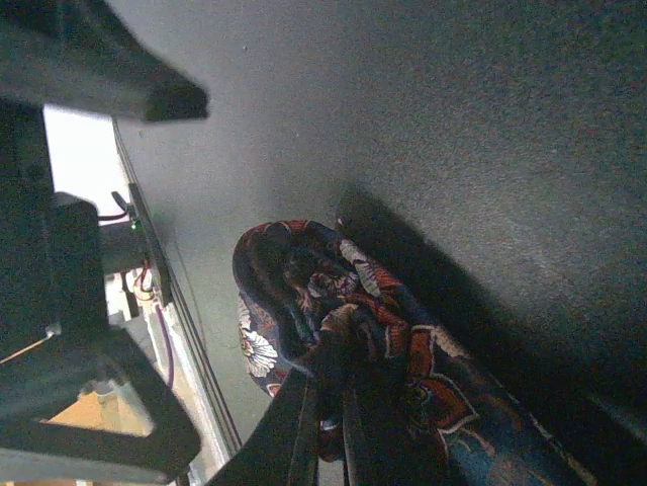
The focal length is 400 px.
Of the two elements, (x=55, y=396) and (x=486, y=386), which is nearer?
(x=486, y=386)

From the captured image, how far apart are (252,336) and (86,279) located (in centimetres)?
9.0

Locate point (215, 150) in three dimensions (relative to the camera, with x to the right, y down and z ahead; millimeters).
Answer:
(-52, -47, 200)

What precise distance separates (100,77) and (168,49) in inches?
8.33

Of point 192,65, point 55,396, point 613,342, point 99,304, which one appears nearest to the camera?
point 613,342

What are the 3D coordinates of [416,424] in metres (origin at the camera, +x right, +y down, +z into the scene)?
(0.018, 0.034, 0.074)

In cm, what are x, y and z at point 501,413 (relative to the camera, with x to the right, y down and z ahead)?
(3.0, 2.8, 6.4)

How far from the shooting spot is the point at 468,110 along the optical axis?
68 millimetres

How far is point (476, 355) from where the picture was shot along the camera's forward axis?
3.07 inches

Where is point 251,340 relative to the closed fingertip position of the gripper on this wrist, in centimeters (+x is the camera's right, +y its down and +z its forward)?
(-2.0, -0.9, 0.3)

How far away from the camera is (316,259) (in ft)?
0.321

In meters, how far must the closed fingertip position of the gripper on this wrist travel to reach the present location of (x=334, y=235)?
0.036

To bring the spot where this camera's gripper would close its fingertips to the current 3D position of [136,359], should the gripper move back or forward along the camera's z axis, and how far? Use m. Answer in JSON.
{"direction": "forward", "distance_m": 0.042}

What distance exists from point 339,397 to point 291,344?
0.017 m

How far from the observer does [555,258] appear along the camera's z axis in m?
0.060

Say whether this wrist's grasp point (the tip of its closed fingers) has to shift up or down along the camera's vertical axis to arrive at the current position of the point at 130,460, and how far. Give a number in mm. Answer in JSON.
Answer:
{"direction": "down", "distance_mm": 25}

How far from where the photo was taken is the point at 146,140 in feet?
1.297

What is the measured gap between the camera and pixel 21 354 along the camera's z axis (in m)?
0.134

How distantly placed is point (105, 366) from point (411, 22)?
0.474 ft

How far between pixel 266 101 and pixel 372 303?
0.087 m

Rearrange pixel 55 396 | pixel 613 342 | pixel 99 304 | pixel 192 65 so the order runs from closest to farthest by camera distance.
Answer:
1. pixel 613 342
2. pixel 55 396
3. pixel 99 304
4. pixel 192 65

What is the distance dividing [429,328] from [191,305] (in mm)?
311

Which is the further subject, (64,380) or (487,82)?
(64,380)

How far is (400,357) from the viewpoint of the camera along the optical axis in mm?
79

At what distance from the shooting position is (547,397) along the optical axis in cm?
6.6

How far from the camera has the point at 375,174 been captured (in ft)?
0.309

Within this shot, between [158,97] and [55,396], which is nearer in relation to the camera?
[158,97]
